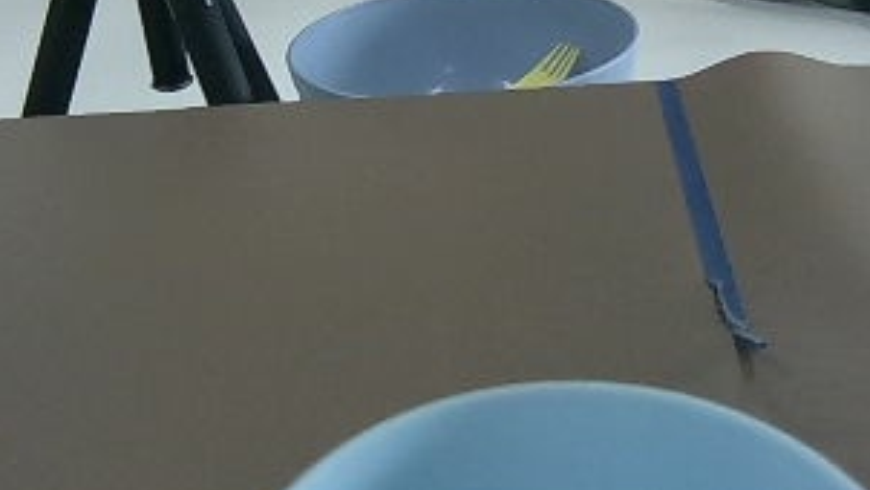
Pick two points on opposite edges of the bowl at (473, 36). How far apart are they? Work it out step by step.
Real size ≈ 19.7 cm
Edge pixels: (288, 48), (636, 28)
Apparent size = √((636 − 288)² + (48 − 28)²) = 349 px
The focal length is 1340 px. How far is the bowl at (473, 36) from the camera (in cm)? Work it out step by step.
Distance from the camera = focal length × real size ÷ apparent size = 1340 × 19.7 ÷ 349 = 75.6 cm
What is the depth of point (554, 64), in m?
0.81
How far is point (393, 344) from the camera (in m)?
0.45
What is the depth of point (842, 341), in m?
0.43
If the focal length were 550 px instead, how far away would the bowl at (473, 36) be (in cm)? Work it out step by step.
Distance from the camera = focal length × real size ÷ apparent size = 550 × 19.7 ÷ 349 = 31.0 cm
